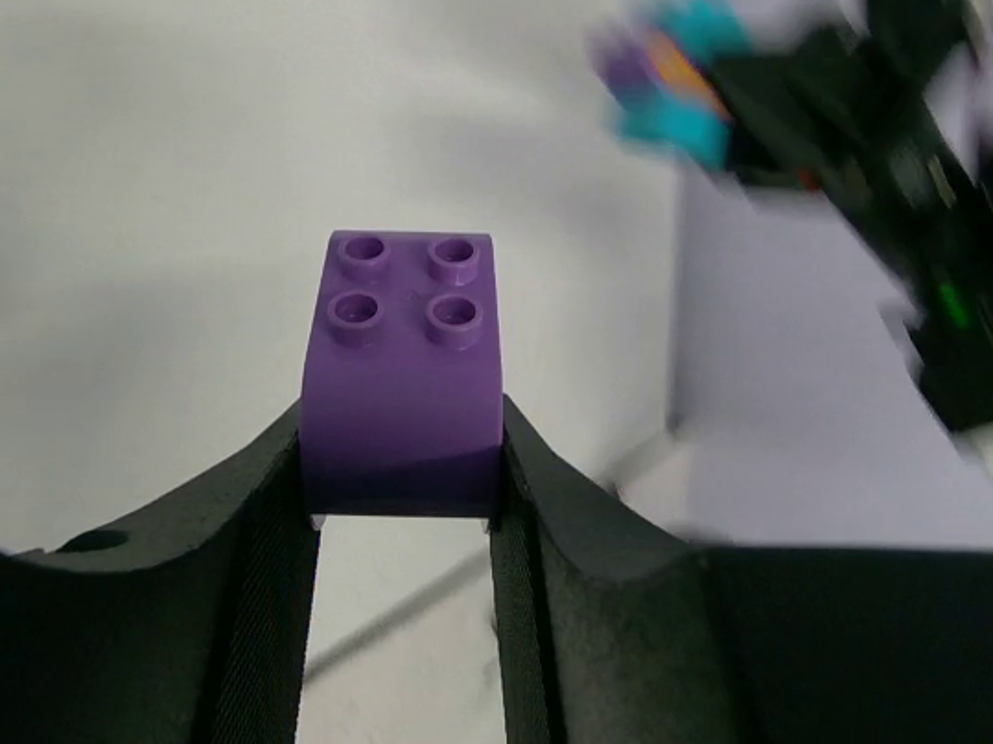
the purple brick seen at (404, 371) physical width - 0.032 m.
